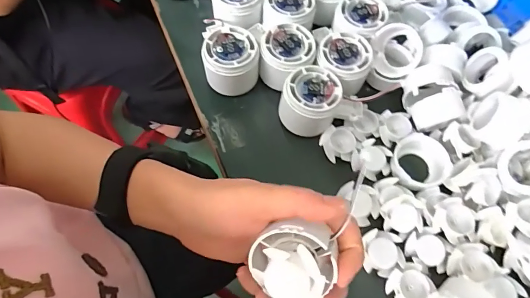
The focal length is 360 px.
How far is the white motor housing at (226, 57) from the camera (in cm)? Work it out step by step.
Edges: (229, 24), (229, 96)
True size: about 7.9 cm
Size in the image = 96 - 24 = 72 px
Distance = focal length * true size / size in the image = 360 * 7.9 / 72 = 39.5 cm
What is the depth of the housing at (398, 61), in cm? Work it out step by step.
Edges: (392, 22), (392, 88)
True size: about 7.2 cm
Size in the image = 88 - 22 = 66 px
Distance = focal length * true size / size in the image = 360 * 7.2 / 66 = 39.3 cm
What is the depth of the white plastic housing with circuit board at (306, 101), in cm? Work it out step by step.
Edges: (310, 65), (310, 137)
True size: about 7.4 cm
Size in the image = 137 - 65 = 72 px
Distance = focal length * true size / size in the image = 360 * 7.4 / 72 = 37.0 cm
